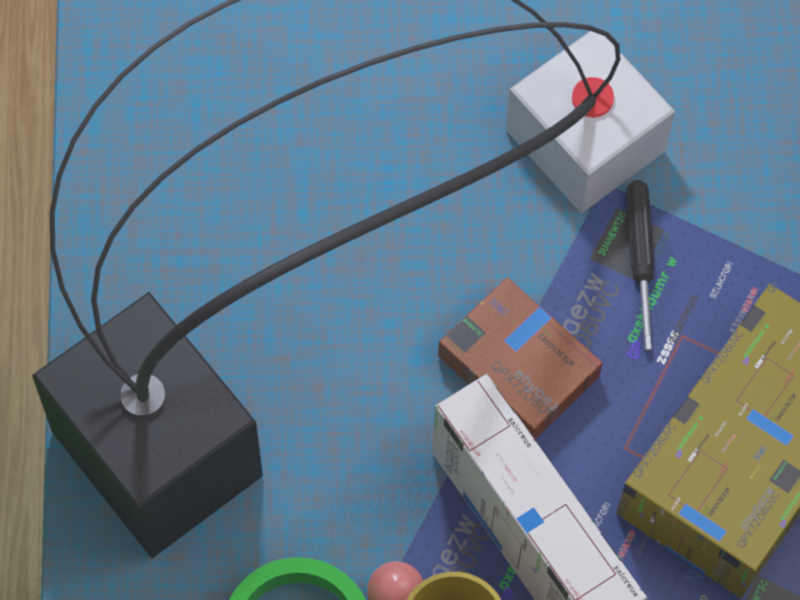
est. distance the ball at (393, 582) to pixel (741, 436) (meters): 0.24
the ball at (393, 582) depth estimate (meters): 1.62
range to the screwdriver at (641, 247) (meters): 1.73
the box at (729, 454) z-depth (meters): 1.62
